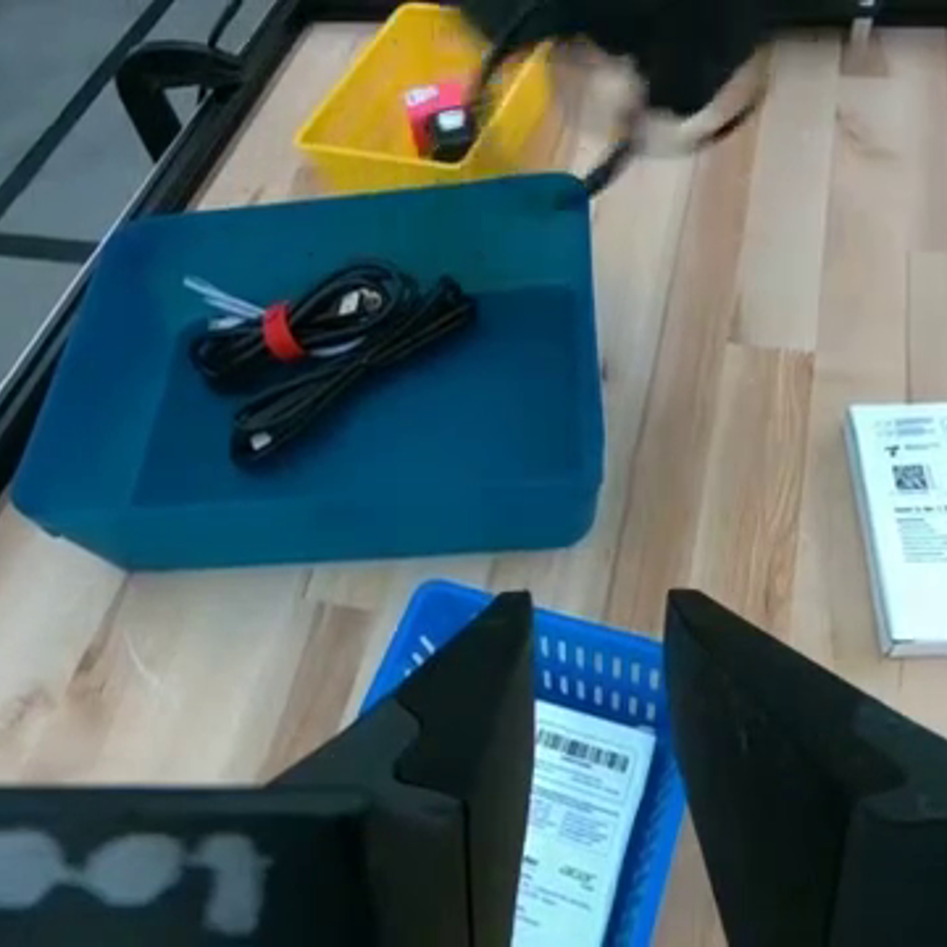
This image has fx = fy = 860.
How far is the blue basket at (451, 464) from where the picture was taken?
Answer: ~0.42 metres.
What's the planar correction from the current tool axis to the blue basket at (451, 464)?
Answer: Left 0.05 metres; down 0.08 metres.
